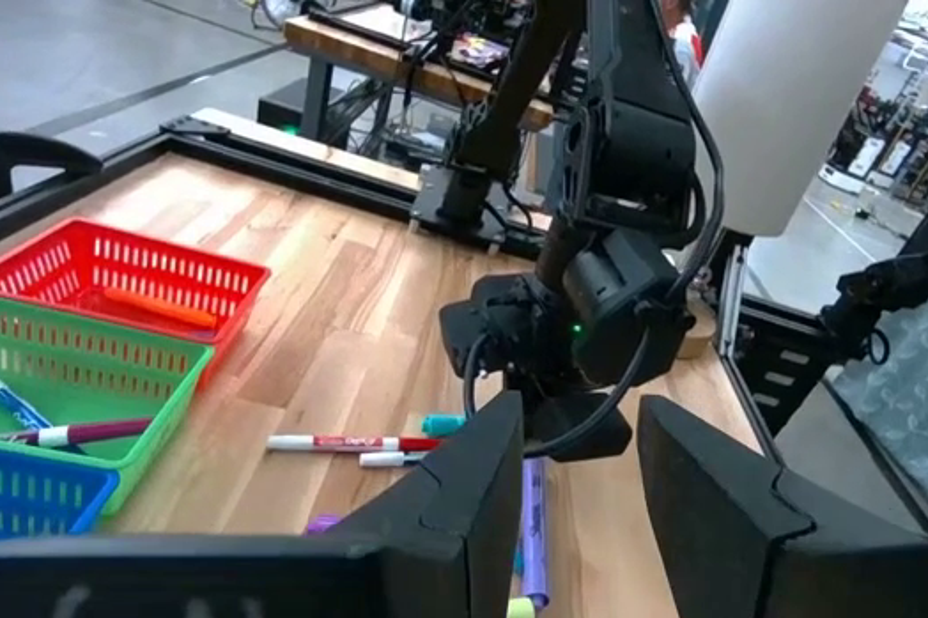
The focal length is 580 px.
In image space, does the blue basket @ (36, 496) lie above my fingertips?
no
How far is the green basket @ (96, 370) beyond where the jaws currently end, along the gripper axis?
0.248 m
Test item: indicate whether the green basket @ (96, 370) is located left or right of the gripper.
left
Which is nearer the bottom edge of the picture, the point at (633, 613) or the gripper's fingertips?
the point at (633, 613)
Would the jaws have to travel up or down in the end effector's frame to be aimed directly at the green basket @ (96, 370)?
down
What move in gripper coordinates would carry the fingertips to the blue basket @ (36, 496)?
0.265 m to the left, 0.125 m down, 0.143 m forward
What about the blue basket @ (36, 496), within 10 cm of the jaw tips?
no
